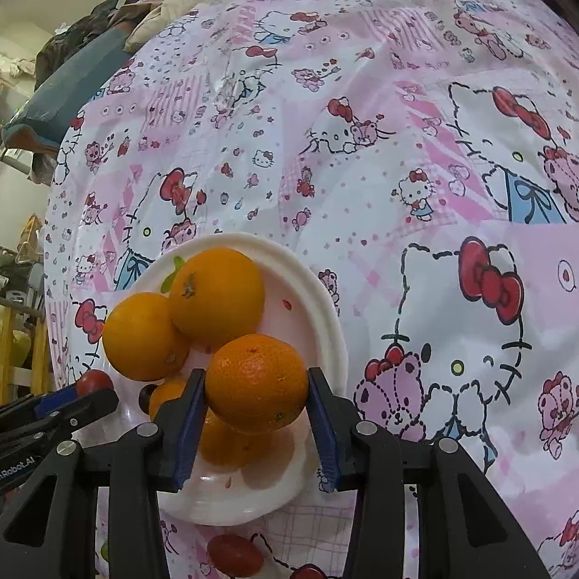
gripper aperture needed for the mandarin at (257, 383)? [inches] 1.6 inches.
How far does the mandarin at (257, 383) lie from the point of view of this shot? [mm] 100 millimetres.
